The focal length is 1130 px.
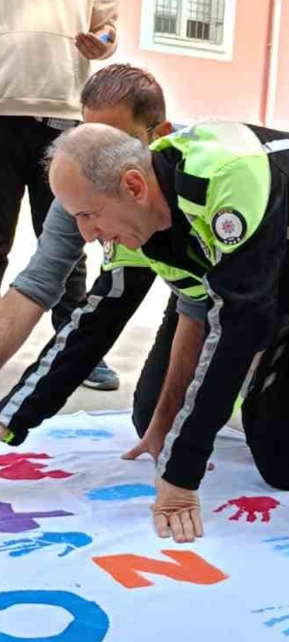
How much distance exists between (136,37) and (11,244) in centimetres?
756

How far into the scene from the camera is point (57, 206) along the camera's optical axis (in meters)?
2.52

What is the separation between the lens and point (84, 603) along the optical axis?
1.73m

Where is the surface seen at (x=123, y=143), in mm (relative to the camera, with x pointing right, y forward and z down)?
(-36, 1897, -301)

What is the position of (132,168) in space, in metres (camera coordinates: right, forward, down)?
(-0.02, 1.89, -0.26)

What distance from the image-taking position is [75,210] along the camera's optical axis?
76.1 inches

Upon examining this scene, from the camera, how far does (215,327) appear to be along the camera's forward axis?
1947mm

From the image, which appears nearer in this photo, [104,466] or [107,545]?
[107,545]

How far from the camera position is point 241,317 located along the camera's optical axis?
1.89 meters

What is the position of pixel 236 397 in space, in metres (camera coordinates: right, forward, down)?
(0.16, 1.95, 0.13)

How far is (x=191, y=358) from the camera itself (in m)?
2.32

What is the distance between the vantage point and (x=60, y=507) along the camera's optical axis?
2.21 metres

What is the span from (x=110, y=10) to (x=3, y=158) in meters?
0.63

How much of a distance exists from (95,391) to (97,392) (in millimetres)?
13

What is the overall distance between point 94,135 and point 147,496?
0.79m

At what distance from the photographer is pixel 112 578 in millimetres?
1833

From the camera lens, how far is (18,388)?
7.52 ft

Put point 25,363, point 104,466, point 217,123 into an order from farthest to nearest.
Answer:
point 25,363
point 104,466
point 217,123

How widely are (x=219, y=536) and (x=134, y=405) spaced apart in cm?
70

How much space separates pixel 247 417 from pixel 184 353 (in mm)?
303

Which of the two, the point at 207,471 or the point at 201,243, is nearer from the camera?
the point at 201,243

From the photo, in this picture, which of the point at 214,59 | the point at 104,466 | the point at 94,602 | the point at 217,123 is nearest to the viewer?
the point at 94,602

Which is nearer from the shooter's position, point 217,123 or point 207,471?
point 217,123
